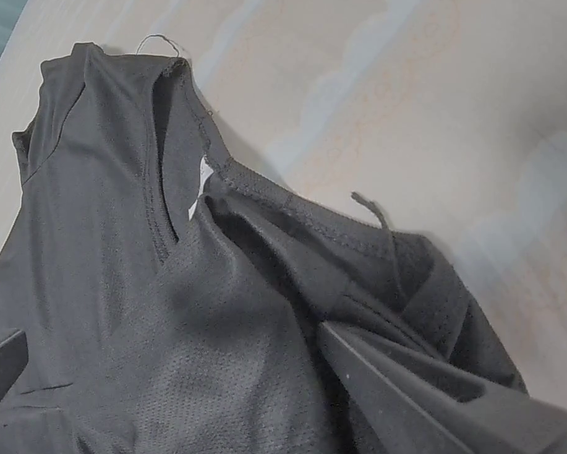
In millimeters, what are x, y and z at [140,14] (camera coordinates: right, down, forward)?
(-107, -175, 209)

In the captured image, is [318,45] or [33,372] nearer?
[318,45]

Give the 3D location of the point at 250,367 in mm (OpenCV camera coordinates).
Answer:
(-8, 43, 99)

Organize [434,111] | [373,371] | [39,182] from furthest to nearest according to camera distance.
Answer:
[39,182]
[434,111]
[373,371]

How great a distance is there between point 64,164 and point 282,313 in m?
0.234

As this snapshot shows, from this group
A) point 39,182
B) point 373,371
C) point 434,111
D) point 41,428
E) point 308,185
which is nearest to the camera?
point 373,371

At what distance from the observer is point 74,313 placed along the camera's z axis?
0.187m

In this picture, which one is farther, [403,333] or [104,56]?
[104,56]

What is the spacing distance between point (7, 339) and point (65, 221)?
0.178 metres

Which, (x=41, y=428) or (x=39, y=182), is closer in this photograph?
(x=41, y=428)

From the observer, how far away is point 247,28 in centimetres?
14.9

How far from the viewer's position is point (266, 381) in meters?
0.097

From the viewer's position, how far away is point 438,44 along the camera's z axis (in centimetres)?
10.2

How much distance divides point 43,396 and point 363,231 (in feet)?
0.830

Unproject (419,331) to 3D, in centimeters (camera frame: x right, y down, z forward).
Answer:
(3.8, 2.9, 9.1)

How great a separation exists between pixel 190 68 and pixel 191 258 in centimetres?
11.9

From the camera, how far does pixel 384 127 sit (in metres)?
0.111

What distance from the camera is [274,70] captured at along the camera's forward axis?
0.137 m

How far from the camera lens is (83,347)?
0.577ft

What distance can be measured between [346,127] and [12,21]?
1.700m

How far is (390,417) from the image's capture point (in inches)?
2.94

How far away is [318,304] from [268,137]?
71 millimetres

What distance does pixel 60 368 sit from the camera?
18.7 centimetres
